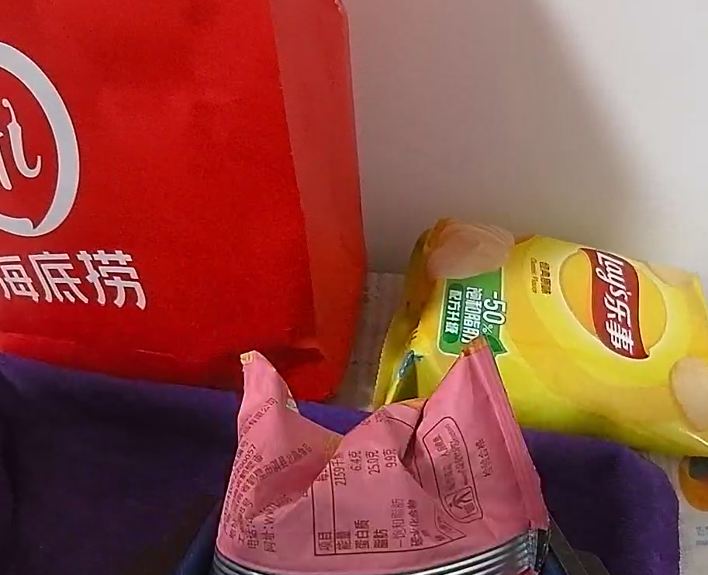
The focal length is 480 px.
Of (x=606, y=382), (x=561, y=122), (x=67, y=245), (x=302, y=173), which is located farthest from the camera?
(x=561, y=122)

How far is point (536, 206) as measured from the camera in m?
0.26

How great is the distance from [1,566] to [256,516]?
0.19 metres

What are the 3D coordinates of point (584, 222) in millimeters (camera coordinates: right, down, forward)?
(134, -43, 258)

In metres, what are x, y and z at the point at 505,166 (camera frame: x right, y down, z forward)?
(0.081, -0.069, 0.249)

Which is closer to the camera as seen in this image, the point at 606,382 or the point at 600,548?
the point at 600,548

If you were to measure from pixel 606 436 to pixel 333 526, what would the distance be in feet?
0.50

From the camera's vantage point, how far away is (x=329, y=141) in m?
0.16

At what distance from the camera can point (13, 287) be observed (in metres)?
0.18

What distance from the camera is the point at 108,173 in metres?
0.13

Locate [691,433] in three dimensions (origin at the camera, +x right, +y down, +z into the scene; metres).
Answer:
(0.154, 0.059, 0.171)

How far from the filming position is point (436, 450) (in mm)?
89

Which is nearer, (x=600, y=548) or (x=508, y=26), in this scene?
(x=600, y=548)

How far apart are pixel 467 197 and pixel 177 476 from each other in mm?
208

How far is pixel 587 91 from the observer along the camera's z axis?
8.37 inches

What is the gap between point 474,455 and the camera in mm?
86

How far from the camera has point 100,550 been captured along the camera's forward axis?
0.546ft

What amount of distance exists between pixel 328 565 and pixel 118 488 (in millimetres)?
165

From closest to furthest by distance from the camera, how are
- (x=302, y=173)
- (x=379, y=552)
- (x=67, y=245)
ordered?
(x=379, y=552) < (x=302, y=173) < (x=67, y=245)

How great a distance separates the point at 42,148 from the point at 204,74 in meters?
0.07

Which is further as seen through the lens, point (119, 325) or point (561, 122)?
point (561, 122)

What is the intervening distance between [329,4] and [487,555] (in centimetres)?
16.6

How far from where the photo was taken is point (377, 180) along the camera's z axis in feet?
0.86
